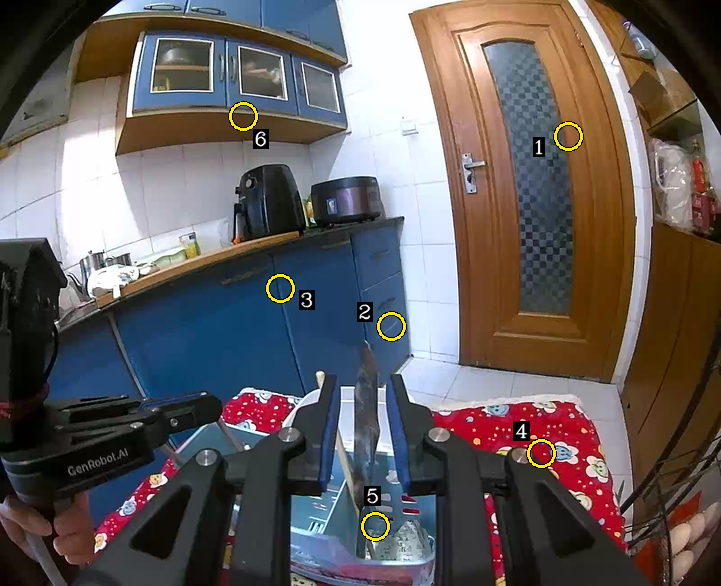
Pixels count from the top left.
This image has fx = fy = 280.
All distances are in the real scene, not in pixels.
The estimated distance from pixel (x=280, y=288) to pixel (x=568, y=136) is 127.1 cm.
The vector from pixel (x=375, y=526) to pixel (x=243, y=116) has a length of 122.3 cm.
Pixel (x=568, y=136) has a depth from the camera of 71.6 cm.
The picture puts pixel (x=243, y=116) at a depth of 79.8 cm.
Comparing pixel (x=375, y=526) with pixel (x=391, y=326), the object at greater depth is pixel (x=391, y=326).
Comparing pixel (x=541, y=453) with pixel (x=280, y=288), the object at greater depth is pixel (x=280, y=288).
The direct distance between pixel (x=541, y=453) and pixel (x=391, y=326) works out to 113.3 cm.
